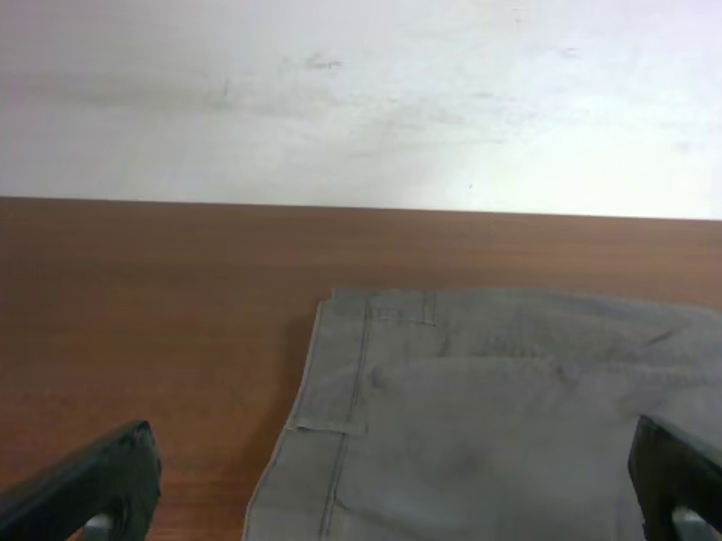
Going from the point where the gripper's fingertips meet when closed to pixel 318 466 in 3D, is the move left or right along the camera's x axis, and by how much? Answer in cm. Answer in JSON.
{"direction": "left", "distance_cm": 3.2}

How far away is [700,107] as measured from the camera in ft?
1.833

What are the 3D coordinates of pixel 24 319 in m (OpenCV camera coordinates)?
(-0.274, 0.040, 0.418)

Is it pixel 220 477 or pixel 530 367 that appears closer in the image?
pixel 220 477

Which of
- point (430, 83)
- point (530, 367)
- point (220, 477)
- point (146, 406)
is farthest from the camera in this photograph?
point (430, 83)

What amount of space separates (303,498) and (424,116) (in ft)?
1.447

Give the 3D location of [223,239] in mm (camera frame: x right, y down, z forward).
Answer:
(-149, -34, 546)

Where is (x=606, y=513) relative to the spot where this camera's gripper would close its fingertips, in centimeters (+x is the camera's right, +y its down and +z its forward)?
(13.3, 10.4, 17.0)

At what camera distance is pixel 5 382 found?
355 mm

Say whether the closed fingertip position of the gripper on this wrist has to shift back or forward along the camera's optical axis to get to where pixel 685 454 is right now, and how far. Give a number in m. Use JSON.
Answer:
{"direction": "back", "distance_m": 0.021}

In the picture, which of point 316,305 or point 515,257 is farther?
point 515,257

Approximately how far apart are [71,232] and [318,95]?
309mm

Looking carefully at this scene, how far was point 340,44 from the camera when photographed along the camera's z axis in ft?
1.757

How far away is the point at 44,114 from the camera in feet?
1.897

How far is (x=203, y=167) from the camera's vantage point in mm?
606

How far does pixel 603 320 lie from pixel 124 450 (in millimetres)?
397

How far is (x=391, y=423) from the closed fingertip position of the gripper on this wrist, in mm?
241

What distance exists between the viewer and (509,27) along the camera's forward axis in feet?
1.713

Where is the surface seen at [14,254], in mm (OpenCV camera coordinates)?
(-343, -16, 509)

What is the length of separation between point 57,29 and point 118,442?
1.959 ft

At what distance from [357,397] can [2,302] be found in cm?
32.3

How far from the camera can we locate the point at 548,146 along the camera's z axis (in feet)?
1.923

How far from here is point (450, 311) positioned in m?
0.416

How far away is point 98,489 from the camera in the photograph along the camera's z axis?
80 mm

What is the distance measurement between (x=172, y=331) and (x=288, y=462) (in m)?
0.167

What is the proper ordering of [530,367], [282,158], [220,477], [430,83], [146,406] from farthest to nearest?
[282,158] → [430,83] → [530,367] → [146,406] → [220,477]

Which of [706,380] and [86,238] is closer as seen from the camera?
[706,380]
